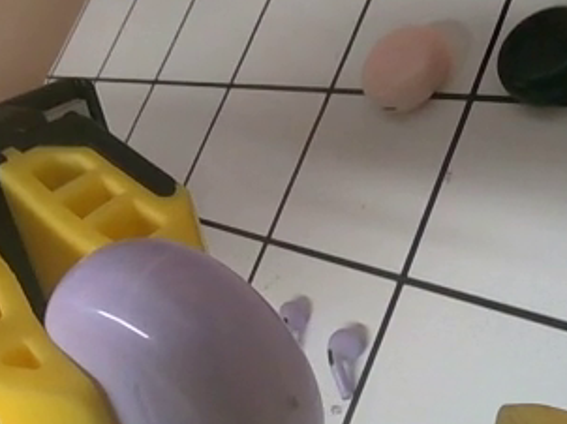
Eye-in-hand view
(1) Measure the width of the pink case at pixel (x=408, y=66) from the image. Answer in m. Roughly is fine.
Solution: roughly 0.05m
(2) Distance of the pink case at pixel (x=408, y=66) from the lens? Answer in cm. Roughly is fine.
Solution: roughly 39cm
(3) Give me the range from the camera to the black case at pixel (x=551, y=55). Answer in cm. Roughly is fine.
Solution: roughly 33cm
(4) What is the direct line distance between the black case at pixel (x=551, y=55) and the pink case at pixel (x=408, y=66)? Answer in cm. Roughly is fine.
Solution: roughly 8cm
